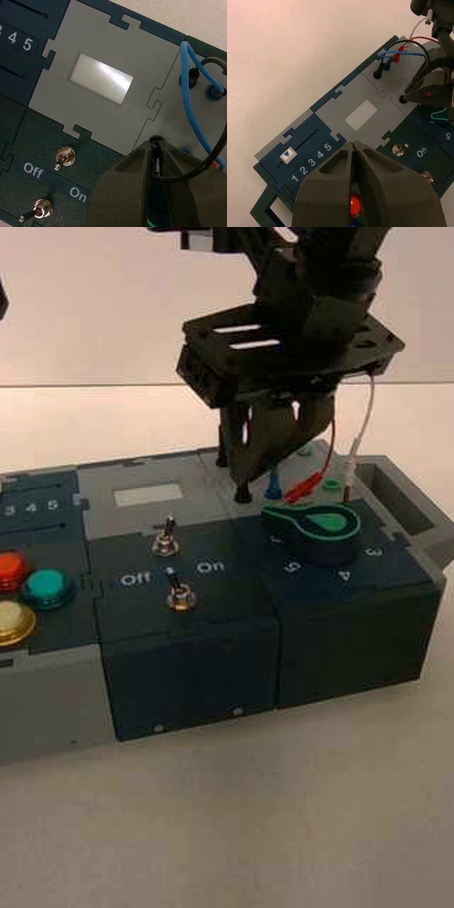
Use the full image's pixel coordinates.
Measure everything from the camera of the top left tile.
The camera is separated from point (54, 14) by 176 mm.
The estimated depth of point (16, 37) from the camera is 186 mm.
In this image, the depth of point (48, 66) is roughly 181 mm.
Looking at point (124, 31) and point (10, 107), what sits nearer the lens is point (124, 31).
